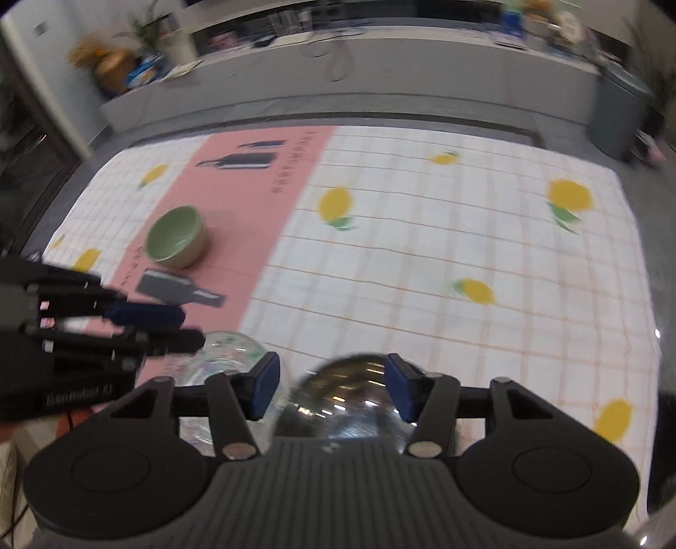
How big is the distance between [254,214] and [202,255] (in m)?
0.097

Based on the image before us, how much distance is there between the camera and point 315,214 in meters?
0.428

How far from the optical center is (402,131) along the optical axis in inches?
19.46

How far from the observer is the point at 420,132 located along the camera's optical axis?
487 mm

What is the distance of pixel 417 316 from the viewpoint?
0.329 m

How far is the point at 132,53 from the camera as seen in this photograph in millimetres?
1423

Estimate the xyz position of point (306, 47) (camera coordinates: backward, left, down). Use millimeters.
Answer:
(-1172, 125, -1105)

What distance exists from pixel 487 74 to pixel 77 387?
158.8 centimetres

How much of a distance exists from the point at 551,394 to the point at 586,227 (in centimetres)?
25.2

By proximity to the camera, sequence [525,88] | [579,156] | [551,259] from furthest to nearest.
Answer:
1. [525,88]
2. [579,156]
3. [551,259]

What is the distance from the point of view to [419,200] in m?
0.409

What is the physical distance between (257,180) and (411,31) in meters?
1.260

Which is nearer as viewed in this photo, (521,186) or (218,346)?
(218,346)

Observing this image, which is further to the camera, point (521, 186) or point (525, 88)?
point (525, 88)

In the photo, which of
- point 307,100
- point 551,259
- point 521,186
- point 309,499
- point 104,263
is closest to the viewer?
point 309,499

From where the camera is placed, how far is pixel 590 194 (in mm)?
363

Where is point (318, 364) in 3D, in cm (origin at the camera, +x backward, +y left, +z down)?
(-32.3, 1.5, 8.3)

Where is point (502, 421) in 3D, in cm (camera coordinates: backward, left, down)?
(-6.3, -4.1, 3.3)

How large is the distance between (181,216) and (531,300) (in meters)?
0.479

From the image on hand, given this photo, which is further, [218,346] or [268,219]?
[268,219]

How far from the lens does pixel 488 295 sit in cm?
32.4

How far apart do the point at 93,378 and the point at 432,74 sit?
5.083 ft

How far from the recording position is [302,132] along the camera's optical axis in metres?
0.540
